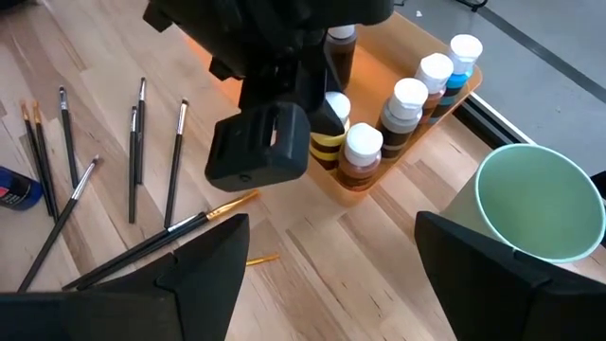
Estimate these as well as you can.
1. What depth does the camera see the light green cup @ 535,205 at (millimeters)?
Around 239 millimeters.
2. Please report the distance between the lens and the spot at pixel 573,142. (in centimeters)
I'd say 129.2 centimeters.
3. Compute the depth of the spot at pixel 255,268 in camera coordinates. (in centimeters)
About 28.6 centimeters.
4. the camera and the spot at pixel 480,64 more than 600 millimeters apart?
yes
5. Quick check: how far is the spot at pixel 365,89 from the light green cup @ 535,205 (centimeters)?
It comes to 20.9 centimeters.
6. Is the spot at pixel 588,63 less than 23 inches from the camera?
no
